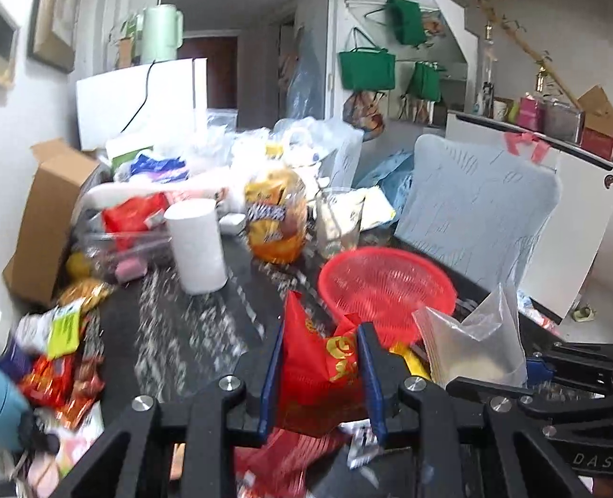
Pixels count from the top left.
Which of the spot at pixel (107,250) and the spot at pixel (367,336) is at the front, depth-wise? The spot at pixel (367,336) sits closer.
Tell me: the spot at pixel (466,313) or the spot at pixel (526,269), which is nearer the camera? The spot at pixel (466,313) sits closer.
Compute the depth of the spot at pixel (411,107) in camera coordinates. Looks like 226.5 centimetres.
When you look at this photo, can you tell me which of the two, the spot at pixel (440,79) or the spot at pixel (201,409), is positioned farther away from the camera that took it? The spot at pixel (440,79), it's more distant.
